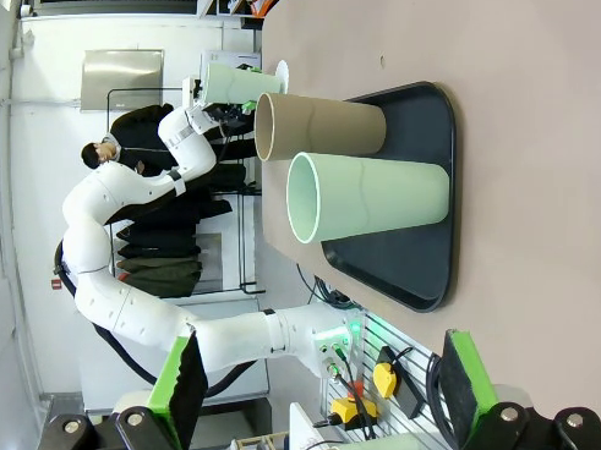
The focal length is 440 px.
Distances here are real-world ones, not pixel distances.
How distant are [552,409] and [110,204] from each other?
101.4 cm

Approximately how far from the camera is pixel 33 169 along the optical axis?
3.619 meters

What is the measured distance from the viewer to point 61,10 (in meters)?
3.466

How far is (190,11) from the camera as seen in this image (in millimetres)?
3983

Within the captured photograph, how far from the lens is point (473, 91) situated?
1.339 feet

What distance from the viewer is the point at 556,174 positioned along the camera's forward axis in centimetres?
32.1

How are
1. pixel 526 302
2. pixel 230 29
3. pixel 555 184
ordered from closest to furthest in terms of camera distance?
1. pixel 555 184
2. pixel 526 302
3. pixel 230 29

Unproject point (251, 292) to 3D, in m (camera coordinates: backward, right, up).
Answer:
(-4.522, -0.504, -0.699)

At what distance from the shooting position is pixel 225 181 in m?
4.093

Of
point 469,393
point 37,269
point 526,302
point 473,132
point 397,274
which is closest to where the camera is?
point 469,393

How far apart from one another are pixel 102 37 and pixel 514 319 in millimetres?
4342

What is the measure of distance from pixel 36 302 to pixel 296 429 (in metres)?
3.583

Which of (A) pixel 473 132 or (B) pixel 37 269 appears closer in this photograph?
(A) pixel 473 132

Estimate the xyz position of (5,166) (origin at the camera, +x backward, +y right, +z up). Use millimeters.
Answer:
(-3342, -2638, 510)

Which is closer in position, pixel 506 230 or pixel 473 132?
pixel 506 230

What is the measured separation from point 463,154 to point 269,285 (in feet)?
12.537

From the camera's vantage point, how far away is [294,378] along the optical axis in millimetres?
3688

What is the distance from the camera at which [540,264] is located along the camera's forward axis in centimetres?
34.3

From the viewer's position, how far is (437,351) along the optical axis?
48.6 centimetres

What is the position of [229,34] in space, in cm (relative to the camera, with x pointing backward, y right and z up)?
(-413.9, -71.9, 190.1)

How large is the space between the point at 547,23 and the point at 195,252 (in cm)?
401.0

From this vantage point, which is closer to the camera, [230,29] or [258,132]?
[258,132]

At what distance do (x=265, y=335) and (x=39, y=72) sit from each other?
12.668 feet
